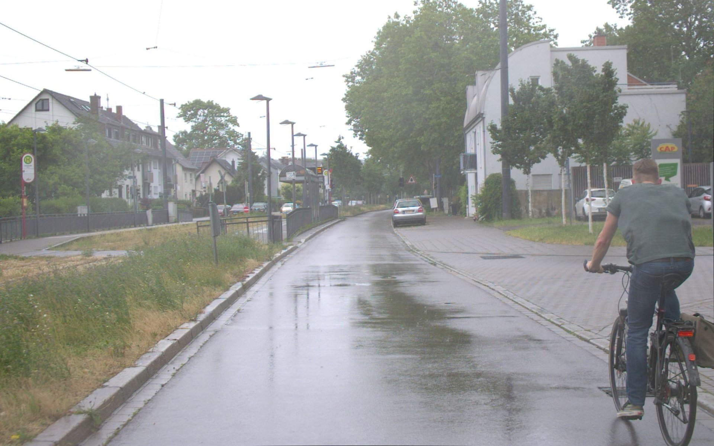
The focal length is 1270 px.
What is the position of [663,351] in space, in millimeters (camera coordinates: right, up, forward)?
(1785, -765, 7352)

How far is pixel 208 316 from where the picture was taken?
48.4ft

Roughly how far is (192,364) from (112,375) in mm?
1632

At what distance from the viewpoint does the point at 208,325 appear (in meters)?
14.5

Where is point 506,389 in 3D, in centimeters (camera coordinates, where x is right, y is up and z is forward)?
(119, -133, 997)

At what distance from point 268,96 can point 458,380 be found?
2863 cm

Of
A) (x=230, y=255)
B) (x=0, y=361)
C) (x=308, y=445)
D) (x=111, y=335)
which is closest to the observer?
(x=308, y=445)

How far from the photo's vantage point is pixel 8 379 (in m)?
9.60

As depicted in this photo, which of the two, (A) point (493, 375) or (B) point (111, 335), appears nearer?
(A) point (493, 375)

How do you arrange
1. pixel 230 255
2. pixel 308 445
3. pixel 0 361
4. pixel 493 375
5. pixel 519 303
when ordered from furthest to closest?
pixel 230 255 → pixel 519 303 → pixel 493 375 → pixel 0 361 → pixel 308 445

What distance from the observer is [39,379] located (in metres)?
9.32

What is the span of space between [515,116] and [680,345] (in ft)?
171

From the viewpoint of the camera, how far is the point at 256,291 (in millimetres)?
20792

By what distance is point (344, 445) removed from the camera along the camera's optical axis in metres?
7.92

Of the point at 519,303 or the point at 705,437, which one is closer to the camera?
the point at 705,437

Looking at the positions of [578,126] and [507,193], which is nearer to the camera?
[578,126]

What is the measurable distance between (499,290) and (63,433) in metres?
12.7

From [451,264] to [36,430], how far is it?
2131 cm

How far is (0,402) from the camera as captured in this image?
857cm

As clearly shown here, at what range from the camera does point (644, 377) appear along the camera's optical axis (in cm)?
804

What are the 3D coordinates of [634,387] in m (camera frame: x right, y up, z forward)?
(1.85, -1.11, 8.40)

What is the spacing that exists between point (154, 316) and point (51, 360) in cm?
475

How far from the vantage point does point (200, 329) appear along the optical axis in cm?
1377
